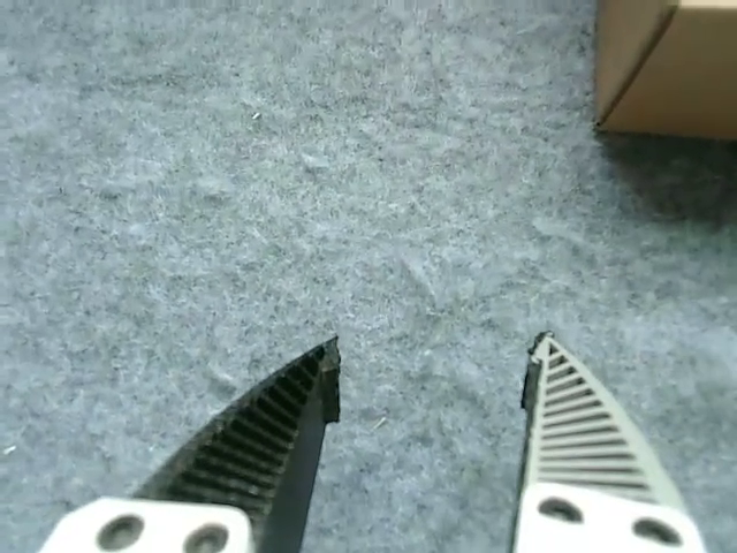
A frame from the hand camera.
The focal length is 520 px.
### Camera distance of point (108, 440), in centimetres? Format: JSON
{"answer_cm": 15}

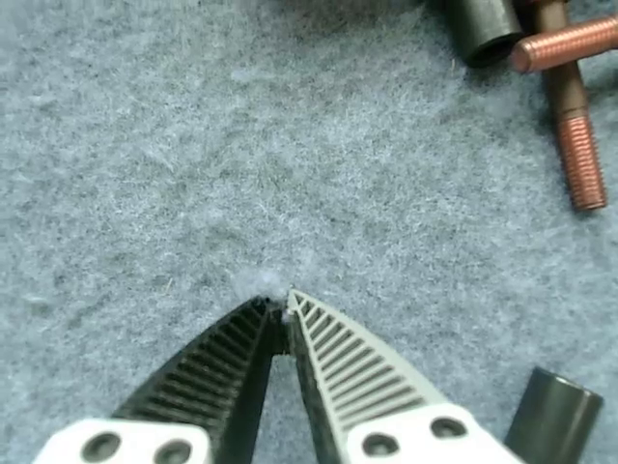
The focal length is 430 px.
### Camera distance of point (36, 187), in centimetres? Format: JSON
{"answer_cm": 15}

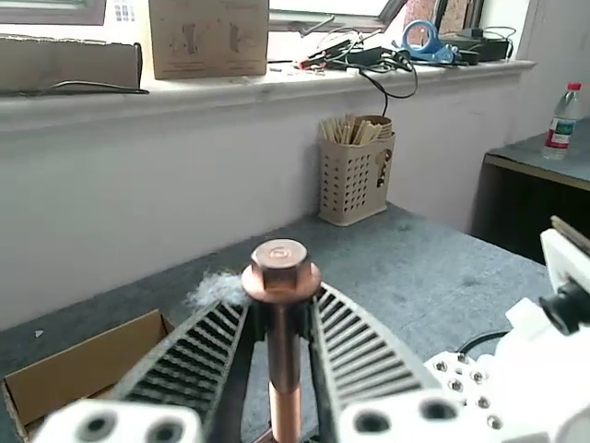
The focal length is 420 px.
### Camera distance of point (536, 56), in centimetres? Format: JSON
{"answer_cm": 122}

